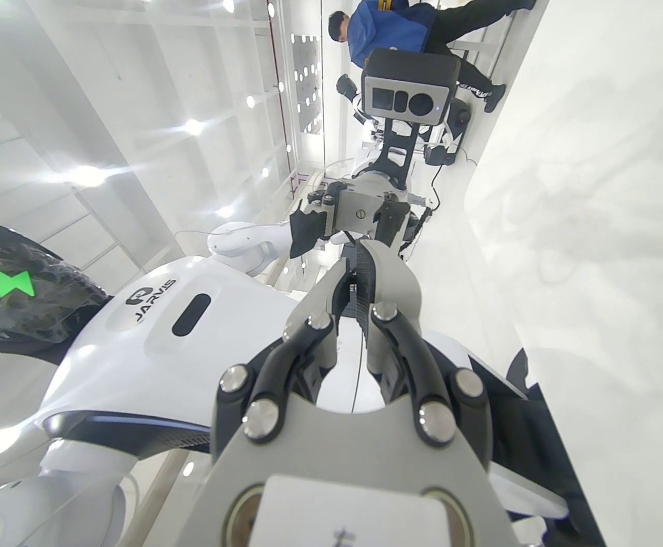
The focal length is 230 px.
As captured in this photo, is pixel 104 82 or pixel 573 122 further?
pixel 104 82

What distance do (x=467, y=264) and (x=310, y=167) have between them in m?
5.523

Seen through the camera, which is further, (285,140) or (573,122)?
(285,140)

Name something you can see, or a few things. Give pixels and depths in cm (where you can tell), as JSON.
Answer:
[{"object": "high white panelled ceiling", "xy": [104, 78], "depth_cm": 268.1}, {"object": "zip tie", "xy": [360, 362]}]

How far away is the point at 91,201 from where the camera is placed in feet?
9.088

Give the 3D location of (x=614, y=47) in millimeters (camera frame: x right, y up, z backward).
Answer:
(290, 229, -250)

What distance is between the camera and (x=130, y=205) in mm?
3150

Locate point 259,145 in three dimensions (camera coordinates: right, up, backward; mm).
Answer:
(-2051, 2463, -5109)

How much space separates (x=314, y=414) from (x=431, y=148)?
3280mm

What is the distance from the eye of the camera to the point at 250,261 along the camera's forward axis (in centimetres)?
52.4

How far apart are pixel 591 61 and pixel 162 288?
0.651 metres

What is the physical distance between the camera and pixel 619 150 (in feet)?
0.757

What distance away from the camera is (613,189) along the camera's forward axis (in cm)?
23.0

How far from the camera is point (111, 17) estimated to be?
2.630 m

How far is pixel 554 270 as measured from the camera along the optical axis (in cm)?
28.5

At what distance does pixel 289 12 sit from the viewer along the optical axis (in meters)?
4.748

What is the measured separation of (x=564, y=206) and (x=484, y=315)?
1787 millimetres

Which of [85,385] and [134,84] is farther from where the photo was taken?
[134,84]
